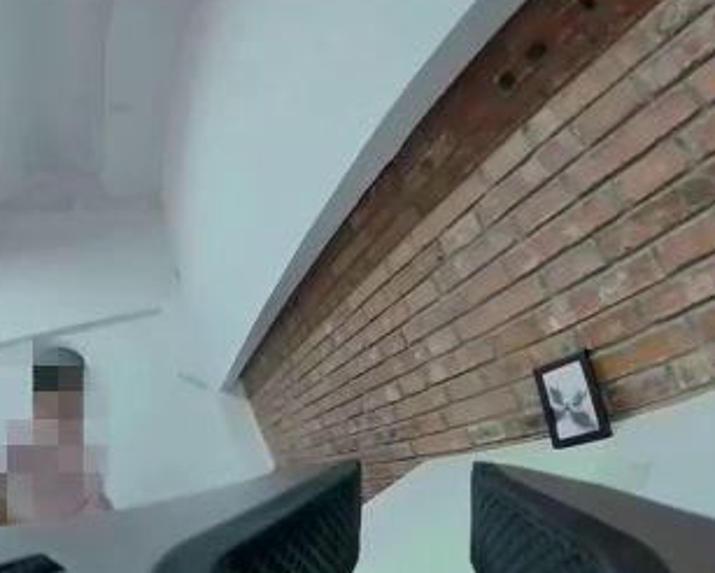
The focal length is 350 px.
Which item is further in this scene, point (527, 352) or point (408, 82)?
point (527, 352)

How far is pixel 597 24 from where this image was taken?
40.0 cm

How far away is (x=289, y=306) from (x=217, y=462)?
4.732 ft

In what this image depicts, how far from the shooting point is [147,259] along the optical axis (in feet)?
8.56

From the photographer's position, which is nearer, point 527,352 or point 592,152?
point 592,152

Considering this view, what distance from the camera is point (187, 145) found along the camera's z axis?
1.87 metres

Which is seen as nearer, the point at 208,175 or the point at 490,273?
the point at 490,273

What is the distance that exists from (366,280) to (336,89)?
498 millimetres

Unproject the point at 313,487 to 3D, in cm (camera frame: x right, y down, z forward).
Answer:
(-1.3, 5.5, 9.0)

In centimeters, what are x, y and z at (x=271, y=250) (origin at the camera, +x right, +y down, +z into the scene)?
(-27.5, -11.5, 112.5)

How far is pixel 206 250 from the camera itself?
1.83 metres

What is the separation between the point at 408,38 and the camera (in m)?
0.54

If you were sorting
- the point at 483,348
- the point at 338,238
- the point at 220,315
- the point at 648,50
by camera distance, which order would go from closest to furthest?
the point at 648,50 → the point at 483,348 → the point at 338,238 → the point at 220,315

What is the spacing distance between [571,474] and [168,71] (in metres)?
2.69

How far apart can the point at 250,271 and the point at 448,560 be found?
1151 millimetres

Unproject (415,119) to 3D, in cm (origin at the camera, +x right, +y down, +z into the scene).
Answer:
(11.0, -33.8, 66.9)

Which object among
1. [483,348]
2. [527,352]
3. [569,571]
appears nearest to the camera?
[569,571]

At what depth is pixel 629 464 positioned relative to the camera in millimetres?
339

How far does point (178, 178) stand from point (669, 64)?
246.0 centimetres

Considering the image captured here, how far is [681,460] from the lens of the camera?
0.27 meters

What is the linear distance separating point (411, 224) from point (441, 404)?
0.45 m

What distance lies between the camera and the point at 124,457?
193.3cm

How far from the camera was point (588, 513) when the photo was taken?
0.203 ft
